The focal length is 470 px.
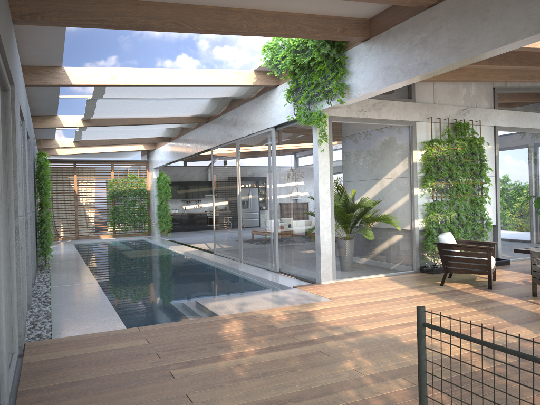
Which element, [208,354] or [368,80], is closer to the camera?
[208,354]

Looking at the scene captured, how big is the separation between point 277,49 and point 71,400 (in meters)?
5.67

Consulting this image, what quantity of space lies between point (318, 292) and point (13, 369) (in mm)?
4023

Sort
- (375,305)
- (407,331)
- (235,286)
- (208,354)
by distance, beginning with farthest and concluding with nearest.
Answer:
(235,286)
(375,305)
(407,331)
(208,354)

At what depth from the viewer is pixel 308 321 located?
5120 millimetres

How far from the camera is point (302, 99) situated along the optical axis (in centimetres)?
736

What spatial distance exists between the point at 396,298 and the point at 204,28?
4105 millimetres

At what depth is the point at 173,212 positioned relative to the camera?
21.5 meters

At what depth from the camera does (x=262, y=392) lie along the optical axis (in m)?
3.29

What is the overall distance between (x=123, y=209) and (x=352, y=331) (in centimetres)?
1581

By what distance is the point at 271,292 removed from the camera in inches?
269

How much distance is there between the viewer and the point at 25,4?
4400mm

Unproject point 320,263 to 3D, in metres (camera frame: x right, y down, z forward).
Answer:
(0.79, 0.97, 7.35)

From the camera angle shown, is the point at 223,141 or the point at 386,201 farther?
the point at 223,141

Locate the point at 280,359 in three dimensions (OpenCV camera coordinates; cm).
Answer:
(9, 133, 394)

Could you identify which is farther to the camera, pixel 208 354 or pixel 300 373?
pixel 208 354

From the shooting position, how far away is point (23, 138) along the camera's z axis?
20.1 feet

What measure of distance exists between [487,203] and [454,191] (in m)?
0.99

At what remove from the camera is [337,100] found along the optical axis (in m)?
6.52

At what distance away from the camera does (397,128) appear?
8.07 m

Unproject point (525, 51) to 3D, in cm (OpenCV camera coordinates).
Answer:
(402, -237, 735)

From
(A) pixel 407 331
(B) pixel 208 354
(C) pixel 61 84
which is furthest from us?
(C) pixel 61 84

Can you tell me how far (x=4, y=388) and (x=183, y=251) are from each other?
9.92 meters
